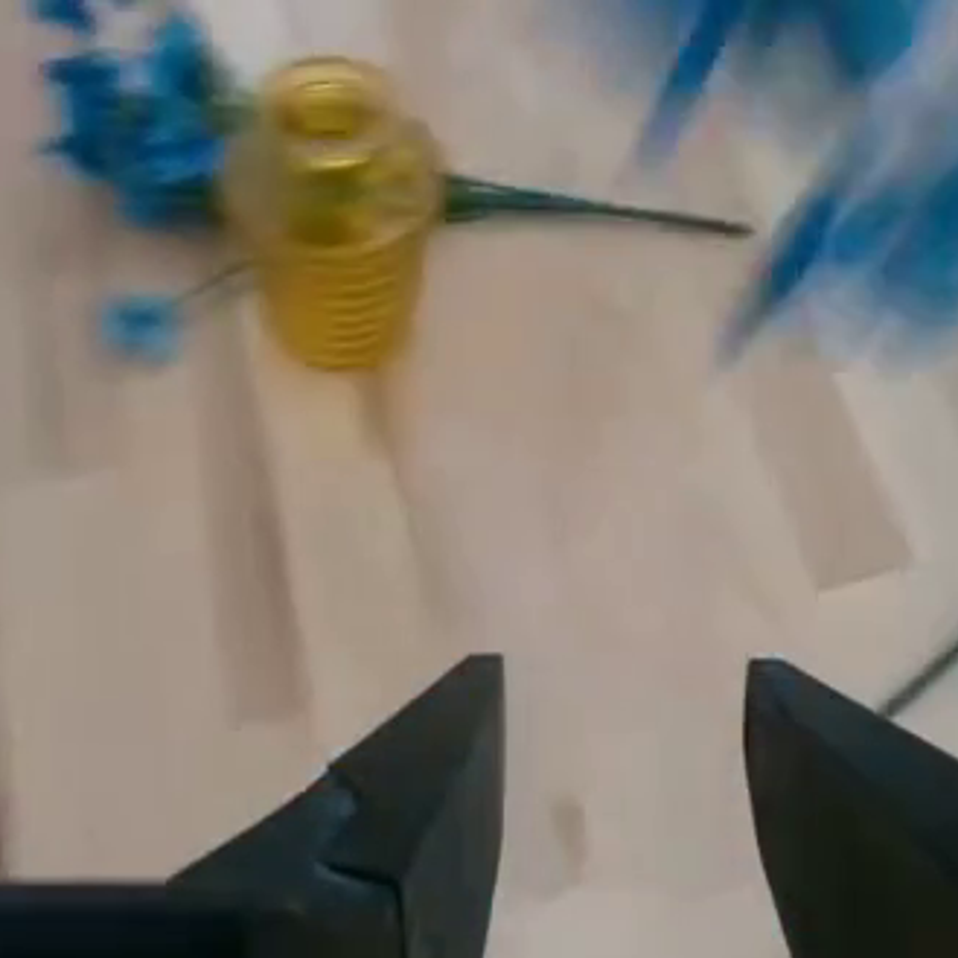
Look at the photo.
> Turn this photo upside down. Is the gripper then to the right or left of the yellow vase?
left
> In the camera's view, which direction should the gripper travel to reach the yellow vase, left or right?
left
